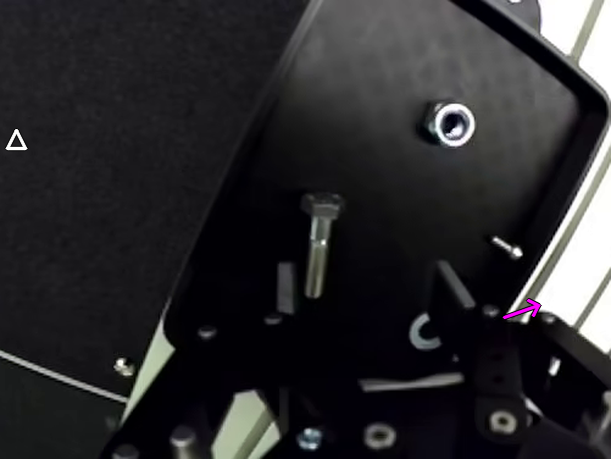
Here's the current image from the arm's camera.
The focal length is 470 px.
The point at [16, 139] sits 1083 mm from the camera.
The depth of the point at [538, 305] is 241 mm.
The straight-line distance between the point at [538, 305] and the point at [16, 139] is 1278 mm.
